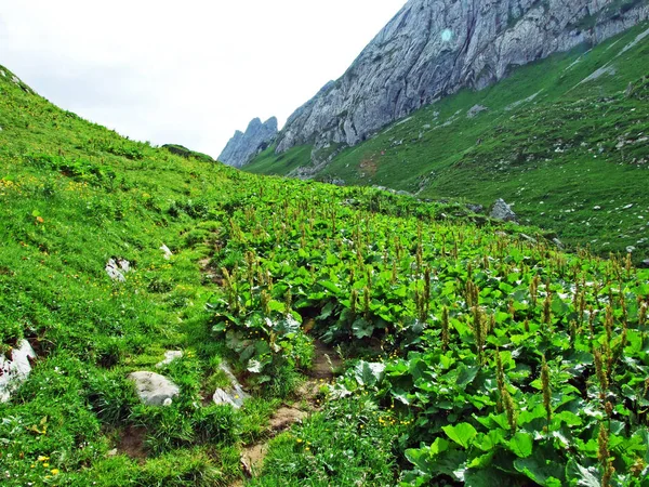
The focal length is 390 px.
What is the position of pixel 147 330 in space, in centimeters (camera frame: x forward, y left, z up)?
(908, 411, -203)

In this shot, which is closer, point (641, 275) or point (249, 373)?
point (249, 373)

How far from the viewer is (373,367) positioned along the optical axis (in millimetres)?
7578

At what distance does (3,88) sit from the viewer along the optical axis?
28969mm

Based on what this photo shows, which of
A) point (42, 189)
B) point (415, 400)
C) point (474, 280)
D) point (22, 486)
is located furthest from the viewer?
point (42, 189)

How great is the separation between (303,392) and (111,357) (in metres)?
3.91

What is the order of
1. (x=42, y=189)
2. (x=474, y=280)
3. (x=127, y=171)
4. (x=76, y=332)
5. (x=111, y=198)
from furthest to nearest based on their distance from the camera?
(x=127, y=171) > (x=111, y=198) > (x=42, y=189) > (x=474, y=280) > (x=76, y=332)

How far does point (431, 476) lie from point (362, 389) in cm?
228

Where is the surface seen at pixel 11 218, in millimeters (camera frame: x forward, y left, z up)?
(10609, 8512, 691)

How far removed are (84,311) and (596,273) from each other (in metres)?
15.4

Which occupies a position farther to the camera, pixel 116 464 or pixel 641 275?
pixel 641 275

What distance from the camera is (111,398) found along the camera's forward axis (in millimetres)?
6750

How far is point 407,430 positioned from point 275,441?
2.12 m

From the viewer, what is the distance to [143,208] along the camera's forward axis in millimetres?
17250

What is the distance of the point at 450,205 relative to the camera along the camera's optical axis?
1151 inches

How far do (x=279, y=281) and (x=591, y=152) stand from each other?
251ft

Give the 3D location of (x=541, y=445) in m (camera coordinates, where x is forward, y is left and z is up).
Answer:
(4.45, -2.47, -2.30)

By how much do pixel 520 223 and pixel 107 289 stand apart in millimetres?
52432

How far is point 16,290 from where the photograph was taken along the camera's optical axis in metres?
7.99

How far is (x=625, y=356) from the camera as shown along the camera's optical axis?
6340 millimetres

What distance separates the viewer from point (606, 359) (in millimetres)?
5707

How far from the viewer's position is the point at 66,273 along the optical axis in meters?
9.73

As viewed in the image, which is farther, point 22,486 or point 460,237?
point 460,237
